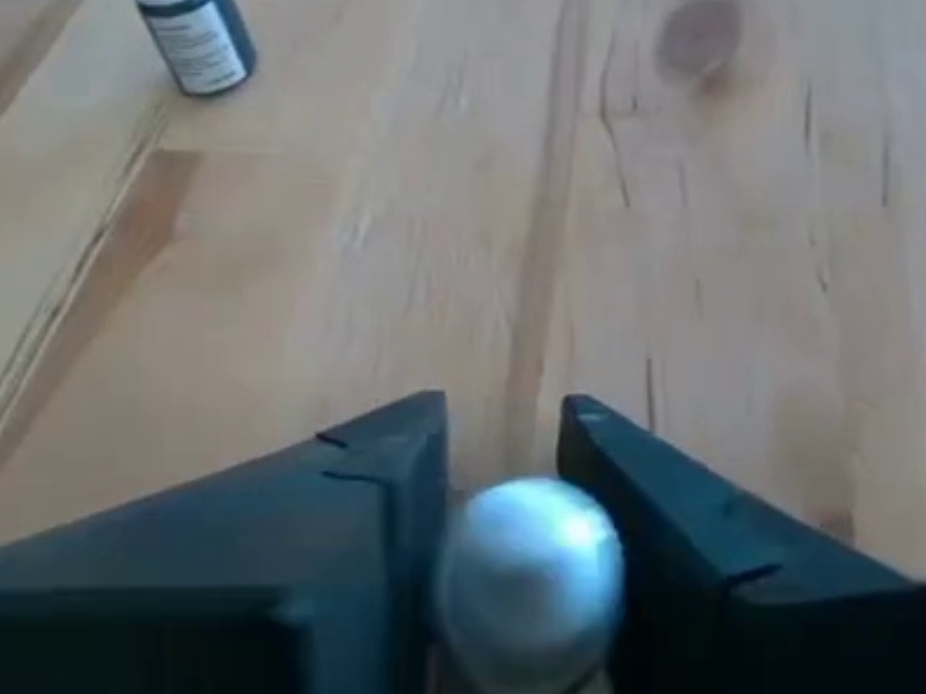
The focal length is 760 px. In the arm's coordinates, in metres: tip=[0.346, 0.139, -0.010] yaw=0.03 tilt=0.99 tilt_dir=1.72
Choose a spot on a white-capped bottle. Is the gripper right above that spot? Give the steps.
White-capped bottle: at (198, 24)
Spot straight below the gripper: (519, 442)
Gap right in the picture ≈ -0.059 m
Gap up in the picture ≈ 0.088 m
Picture right, in the arm's axes = (cos(yaw), sin(yaw)) = (cos(0.03), sin(0.03)) = (1.000, 0.030)
Picture up, in the arm's axes = (-sin(yaw), cos(yaw)) = (-0.030, 1.000)
Move = gap right × picture right + gap up × picture up = -0.059 × (1.000, 0.030) + 0.088 × (-0.030, 1.000) = (-0.062, 0.086) m
Target = tip + move = (0.346, 0.139) + (-0.062, 0.086) = (0.284, 0.225) m
Distance to move = √((-0.062)² + 0.086²) = 0.106 m
Lined up (within 0.02 m)? 0.106 ≥ 0.02, so no
